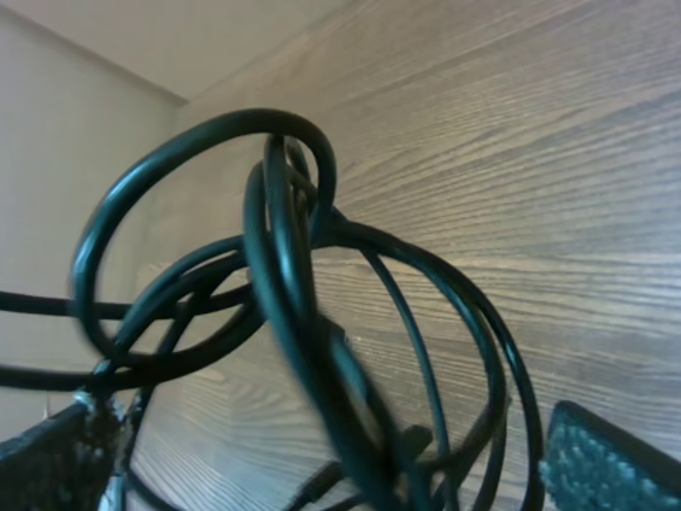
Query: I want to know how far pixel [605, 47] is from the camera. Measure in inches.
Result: 14.1 inches
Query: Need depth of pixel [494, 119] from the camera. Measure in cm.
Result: 41.8 centimetres
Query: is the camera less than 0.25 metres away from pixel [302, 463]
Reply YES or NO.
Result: NO
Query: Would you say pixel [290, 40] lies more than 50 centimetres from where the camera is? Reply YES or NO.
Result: YES
